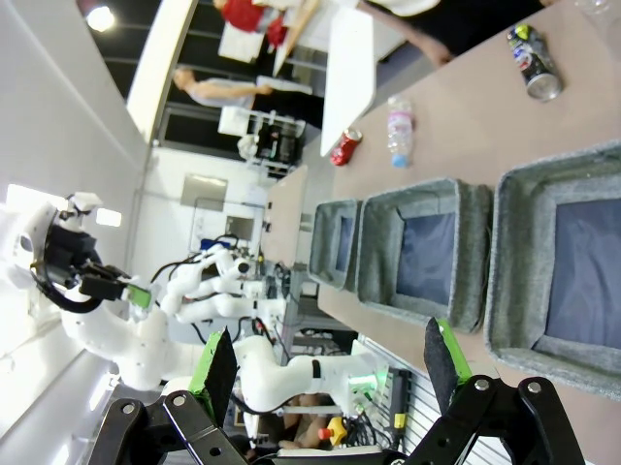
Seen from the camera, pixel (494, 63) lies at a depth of 0.49 m.
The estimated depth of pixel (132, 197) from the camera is 5.35 m.
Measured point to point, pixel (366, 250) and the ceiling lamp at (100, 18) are 5.03 m apart.
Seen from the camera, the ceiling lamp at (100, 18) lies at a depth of 3.51 m.
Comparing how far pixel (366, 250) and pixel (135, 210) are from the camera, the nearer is pixel (366, 250).
